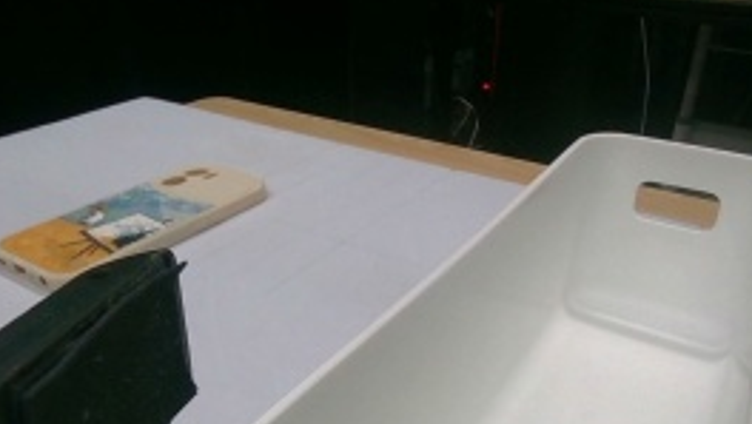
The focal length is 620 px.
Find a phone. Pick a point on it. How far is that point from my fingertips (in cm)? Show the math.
Where the fingertips would meet: at (486, 289), depth ≈ 11.2 cm
Phone: at (138, 220), depth ≈ 40.7 cm
Ahead = object depth - fingertip depth = 40.7 - 11.2 = 29.5 cm
Right of the fingertips ≈ -20.6 cm
Down from the fingertips ≈ -2.8 cm
Total distance = sqrt(ahead^2 + right^2 + down^2) = sqrt(29.5^2 + (-20.6)^2 + (-2.8)^2) = 36.1 cm
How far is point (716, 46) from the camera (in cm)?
168.1
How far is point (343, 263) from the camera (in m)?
0.387
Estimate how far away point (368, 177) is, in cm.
50.5
